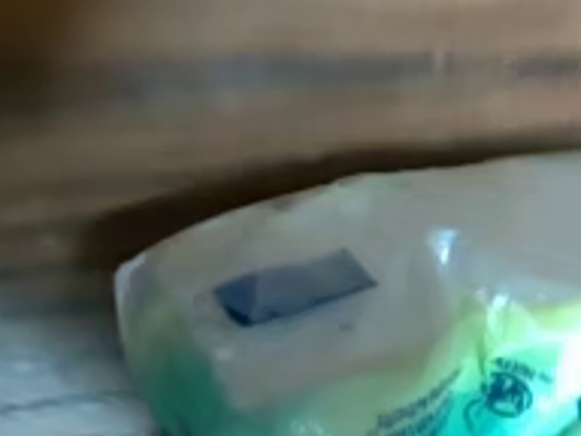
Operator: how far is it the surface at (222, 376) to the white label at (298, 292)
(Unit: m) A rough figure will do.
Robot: ~0.01 m.
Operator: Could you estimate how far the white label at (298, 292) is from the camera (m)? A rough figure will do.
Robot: ~0.08 m.
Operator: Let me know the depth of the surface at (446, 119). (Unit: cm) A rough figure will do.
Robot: ~9 cm.
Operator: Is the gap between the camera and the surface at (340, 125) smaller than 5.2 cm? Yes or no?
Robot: No.
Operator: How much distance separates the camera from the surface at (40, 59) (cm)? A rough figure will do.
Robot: ~8 cm.
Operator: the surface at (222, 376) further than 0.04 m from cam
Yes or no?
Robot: Yes.
